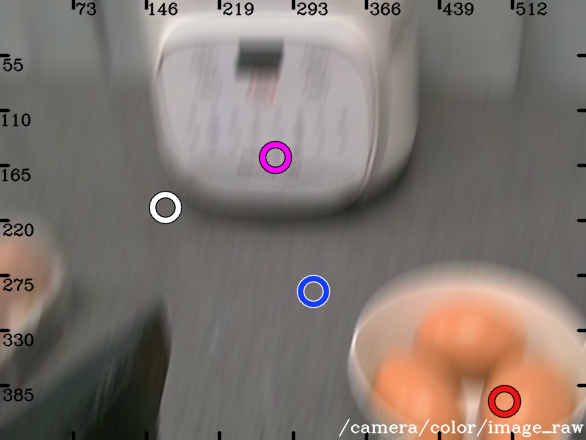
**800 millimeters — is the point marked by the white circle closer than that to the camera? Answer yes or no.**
yes

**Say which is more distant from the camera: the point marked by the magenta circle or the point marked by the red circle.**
It's the point marked by the magenta circle.

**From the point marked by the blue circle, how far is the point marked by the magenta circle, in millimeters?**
Around 98 millimeters, point to point.

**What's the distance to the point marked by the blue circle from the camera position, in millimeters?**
It's roughly 444 millimeters from the lens.

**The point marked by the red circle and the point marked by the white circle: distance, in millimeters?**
My estimate is 323 millimeters.

